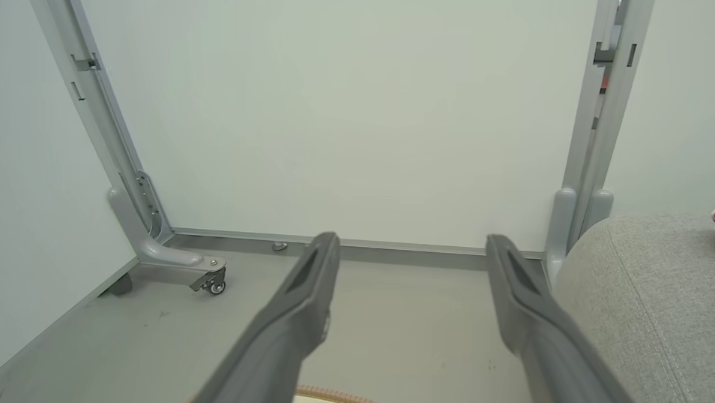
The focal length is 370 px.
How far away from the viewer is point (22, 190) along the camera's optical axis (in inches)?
25.65

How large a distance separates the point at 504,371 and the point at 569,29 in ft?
1.882

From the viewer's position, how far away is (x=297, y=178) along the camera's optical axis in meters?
0.819

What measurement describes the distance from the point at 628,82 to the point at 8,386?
1215 mm

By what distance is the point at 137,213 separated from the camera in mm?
841

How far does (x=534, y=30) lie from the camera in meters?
0.570

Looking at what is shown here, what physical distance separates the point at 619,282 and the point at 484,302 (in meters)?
0.422

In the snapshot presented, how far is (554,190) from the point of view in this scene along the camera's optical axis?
2.222 ft

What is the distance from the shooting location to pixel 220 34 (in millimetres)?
713

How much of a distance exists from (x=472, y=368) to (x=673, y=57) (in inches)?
23.77

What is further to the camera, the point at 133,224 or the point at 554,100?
the point at 133,224

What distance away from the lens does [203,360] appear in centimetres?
69.8

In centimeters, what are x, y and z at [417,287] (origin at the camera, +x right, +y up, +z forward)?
(13.3, -19.0, 80.1)

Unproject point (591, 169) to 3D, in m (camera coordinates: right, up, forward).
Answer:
(0.434, 0.060, 0.637)

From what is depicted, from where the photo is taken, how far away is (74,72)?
2.369 feet

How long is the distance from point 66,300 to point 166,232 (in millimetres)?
283

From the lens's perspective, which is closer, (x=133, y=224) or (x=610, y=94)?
(x=610, y=94)

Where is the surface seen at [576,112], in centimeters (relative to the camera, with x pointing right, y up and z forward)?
(38.3, 15.7, 60.6)

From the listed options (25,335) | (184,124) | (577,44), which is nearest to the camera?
(577,44)

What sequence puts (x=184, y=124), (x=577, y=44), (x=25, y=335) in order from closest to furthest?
(x=577, y=44) → (x=25, y=335) → (x=184, y=124)

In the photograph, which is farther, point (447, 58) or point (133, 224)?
point (133, 224)

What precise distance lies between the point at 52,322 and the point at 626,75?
1.091 meters

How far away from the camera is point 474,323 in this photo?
0.692m
